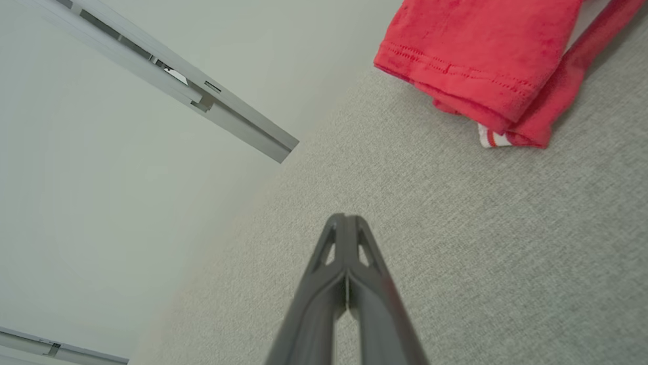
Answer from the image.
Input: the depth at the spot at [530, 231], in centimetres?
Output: 14.7
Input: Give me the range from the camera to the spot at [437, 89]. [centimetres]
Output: 19.3
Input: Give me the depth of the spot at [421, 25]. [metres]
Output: 0.219
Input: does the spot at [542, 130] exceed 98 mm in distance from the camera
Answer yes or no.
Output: Yes
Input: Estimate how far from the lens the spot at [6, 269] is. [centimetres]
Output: 57.3
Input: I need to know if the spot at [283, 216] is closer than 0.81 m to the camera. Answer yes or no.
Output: Yes
